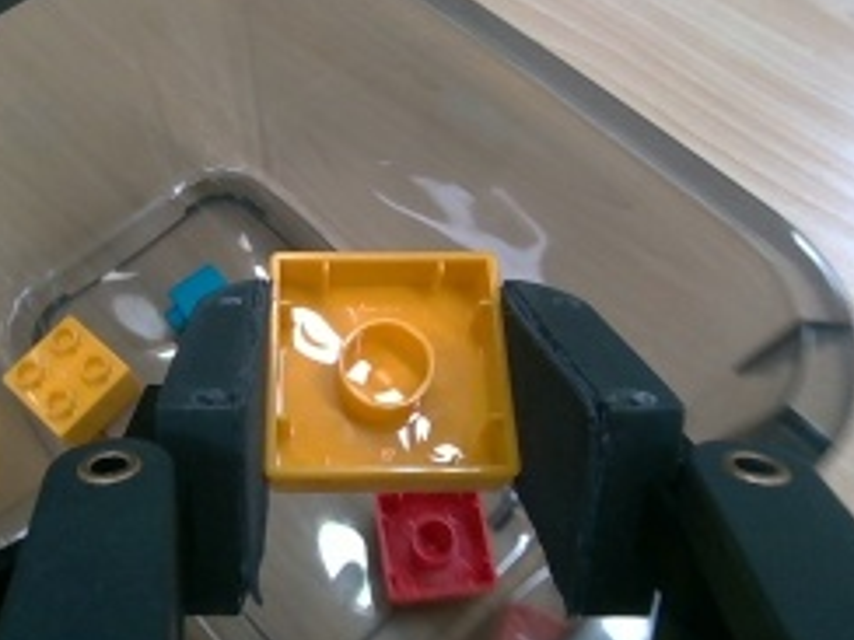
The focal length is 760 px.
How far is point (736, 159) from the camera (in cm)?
31.3
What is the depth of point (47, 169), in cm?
28.0
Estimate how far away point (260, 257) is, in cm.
30.1
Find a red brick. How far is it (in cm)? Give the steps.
Pixel: (432, 543)
Edges: (383, 549), (488, 549)
Size in pixels = 488 − 383 = 105 px
Real size ≈ 3.1 cm
Distance from the camera = focal length × real size ÷ size in pixels = 760 × 3.1 ÷ 105 = 22.4 cm
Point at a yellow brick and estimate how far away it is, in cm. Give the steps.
Pixel: (71, 379)
Edges: (36, 346), (113, 422)
Size in pixels = √((113 − 36)² + (422 − 346)²) = 108 px
Real size ≈ 3.7 cm
Distance from the camera = focal length × real size ÷ size in pixels = 760 × 3.7 ÷ 108 = 26.0 cm
